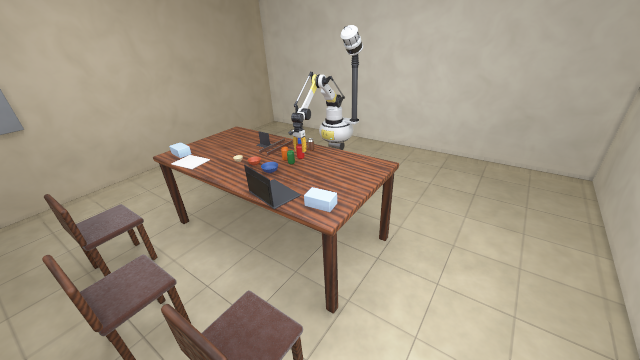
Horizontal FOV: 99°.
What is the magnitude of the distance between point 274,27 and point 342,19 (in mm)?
1431

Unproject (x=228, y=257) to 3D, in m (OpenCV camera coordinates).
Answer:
(-0.819, 0.694, 2.468)

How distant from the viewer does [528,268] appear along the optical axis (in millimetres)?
2206

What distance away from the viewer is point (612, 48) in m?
2.751

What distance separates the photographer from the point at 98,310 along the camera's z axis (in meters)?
1.532

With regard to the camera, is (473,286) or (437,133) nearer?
(473,286)

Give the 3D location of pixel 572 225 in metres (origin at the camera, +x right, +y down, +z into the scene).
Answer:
(2.403, 0.433, 2.625)

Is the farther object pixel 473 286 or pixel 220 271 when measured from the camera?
pixel 220 271

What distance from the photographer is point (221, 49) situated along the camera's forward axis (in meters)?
4.582

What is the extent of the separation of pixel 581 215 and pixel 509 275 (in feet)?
4.363

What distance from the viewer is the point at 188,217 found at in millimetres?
3030

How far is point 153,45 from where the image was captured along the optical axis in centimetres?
375.7

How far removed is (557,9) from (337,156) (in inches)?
111.33

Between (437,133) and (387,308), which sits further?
(437,133)

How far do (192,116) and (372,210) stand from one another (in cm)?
330.9

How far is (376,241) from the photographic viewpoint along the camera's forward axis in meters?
2.559

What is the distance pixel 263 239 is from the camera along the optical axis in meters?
2.657

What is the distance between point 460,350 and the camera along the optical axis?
1687 millimetres

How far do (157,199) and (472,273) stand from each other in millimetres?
3461

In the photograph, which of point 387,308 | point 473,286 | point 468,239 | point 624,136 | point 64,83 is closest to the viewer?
point 387,308

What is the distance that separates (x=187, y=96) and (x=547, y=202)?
4.961m

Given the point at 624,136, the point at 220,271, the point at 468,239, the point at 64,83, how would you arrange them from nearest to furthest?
the point at 220,271
the point at 468,239
the point at 624,136
the point at 64,83

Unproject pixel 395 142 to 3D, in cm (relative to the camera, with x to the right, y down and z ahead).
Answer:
(124.6, -61.9, 455.2)
